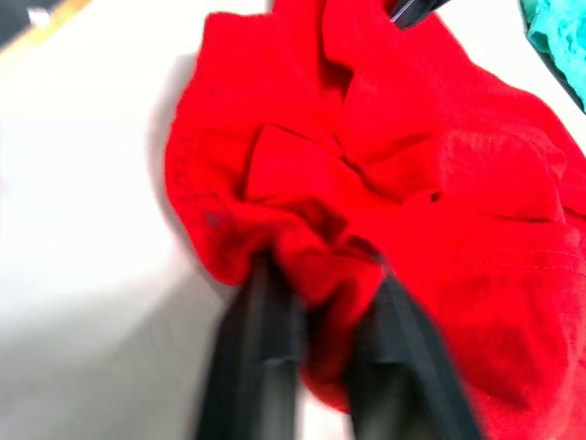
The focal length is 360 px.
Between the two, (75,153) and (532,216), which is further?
(532,216)

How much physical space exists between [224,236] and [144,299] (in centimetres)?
2.6

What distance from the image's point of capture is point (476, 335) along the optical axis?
9.6 cm

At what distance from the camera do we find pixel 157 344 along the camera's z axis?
0.279 ft

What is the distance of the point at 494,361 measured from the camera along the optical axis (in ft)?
0.297

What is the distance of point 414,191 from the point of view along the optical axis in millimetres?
112

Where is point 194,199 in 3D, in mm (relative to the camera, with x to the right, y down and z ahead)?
(-24, -4, 88)

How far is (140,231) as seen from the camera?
0.094 m

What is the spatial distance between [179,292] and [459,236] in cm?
8.9

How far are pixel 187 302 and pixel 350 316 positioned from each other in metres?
0.048

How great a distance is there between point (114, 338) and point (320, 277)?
0.051 meters

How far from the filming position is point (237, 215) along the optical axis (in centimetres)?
8.5

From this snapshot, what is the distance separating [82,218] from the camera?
0.089 meters

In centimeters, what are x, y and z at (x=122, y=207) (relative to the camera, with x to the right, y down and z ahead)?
(-4.5, -0.3, 9.4)

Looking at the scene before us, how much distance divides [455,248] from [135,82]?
4.50 inches

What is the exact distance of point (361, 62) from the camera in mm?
129

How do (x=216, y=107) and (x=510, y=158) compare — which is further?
(x=510, y=158)

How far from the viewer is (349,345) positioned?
0.207ft

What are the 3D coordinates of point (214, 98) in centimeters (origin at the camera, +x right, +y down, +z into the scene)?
(-2.2, -3.3, 9.8)

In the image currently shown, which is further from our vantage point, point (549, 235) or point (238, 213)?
point (549, 235)
